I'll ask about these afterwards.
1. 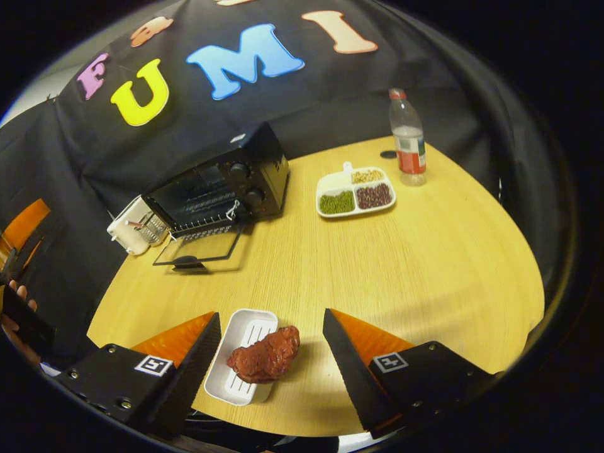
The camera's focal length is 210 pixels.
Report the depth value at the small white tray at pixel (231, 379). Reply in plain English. About 17.3 cm from the camera.
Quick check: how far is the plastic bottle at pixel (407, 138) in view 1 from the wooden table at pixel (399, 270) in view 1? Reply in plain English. Straight line: 23.0 cm.
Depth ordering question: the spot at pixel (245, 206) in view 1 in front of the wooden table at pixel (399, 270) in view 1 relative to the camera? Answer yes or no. No.
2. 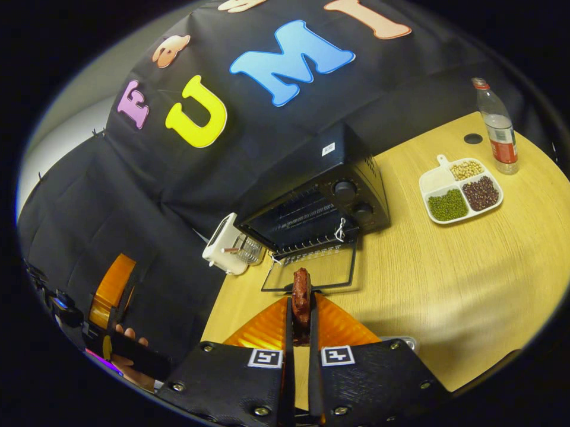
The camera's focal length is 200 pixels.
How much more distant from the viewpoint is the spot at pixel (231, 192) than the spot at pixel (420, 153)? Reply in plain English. Something like 44.7 cm.
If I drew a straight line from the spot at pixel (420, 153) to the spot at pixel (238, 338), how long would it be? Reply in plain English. 54.4 cm or so.
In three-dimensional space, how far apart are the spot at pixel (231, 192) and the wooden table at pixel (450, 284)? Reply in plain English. My estimate is 83.4 cm.
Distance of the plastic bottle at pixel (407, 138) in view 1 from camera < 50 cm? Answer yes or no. Yes.
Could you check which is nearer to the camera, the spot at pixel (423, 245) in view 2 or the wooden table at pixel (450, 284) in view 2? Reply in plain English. Going with the wooden table at pixel (450, 284) in view 2.
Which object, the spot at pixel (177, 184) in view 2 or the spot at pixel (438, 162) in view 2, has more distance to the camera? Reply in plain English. The spot at pixel (177, 184) in view 2 is the more distant one.
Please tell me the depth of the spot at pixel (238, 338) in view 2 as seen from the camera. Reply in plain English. Roughly 7.5 cm from the viewpoint.
